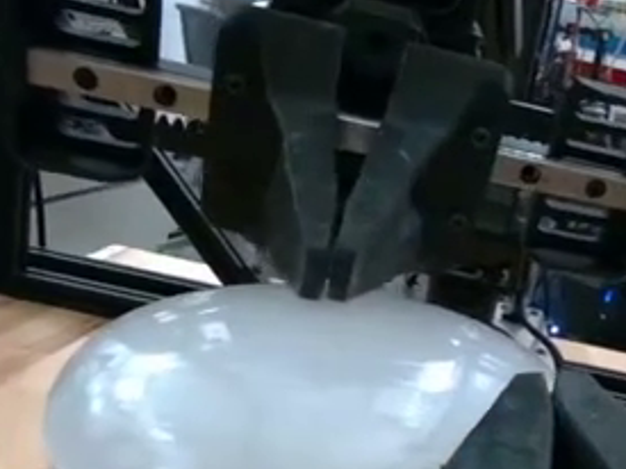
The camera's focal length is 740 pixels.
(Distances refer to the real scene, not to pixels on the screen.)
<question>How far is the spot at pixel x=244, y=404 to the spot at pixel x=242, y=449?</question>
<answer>0.009 m</answer>
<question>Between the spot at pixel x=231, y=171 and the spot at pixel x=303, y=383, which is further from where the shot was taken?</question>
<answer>the spot at pixel x=231, y=171</answer>
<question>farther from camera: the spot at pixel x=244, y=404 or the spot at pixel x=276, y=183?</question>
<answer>the spot at pixel x=276, y=183</answer>
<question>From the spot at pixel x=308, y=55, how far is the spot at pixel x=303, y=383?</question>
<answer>0.093 m</answer>
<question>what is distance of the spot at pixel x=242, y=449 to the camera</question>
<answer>0.103 m</answer>
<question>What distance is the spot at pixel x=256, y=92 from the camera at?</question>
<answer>0.182 m</answer>
